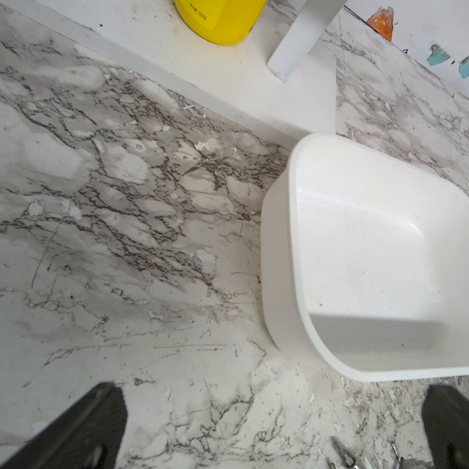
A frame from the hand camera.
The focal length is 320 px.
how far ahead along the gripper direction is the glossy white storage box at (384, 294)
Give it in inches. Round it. 7 inches.
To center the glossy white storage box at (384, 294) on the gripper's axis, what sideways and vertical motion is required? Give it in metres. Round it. Right by 0.11 metres, down by 0.11 metres.
